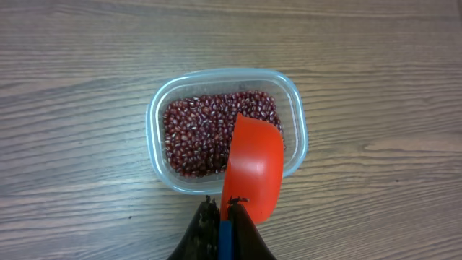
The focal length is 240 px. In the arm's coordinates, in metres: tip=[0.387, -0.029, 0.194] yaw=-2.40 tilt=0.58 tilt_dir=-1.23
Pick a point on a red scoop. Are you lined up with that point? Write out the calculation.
Red scoop: pixel (252, 170)
Spot straight below the gripper: (192, 176)
Offset right in the picture ≈ 0.016 m
Offset up in the picture ≈ 0.017 m
Picture right, in the arm's axes = (cos(yaw), sin(yaw)) = (cos(-2.40), sin(-2.40)) = (-0.737, -0.675)
Picture up, in the arm's axes = (-sin(yaw), cos(yaw)) = (0.675, -0.737)
Move = offset right * picture right + offset up * picture up = 0.016 * (-0.737, -0.675) + 0.017 * (0.675, -0.737) = (0.000, -0.023) m
Goal = tip + move = (0.387, -0.029) + (0.000, -0.023) = (0.387, -0.052) m
Distance to move = sqrt(0.000^2 + (-0.023)^2) = 0.023 m
Lined up (within 0.02 m)? 0.023 >= 0.02, so no
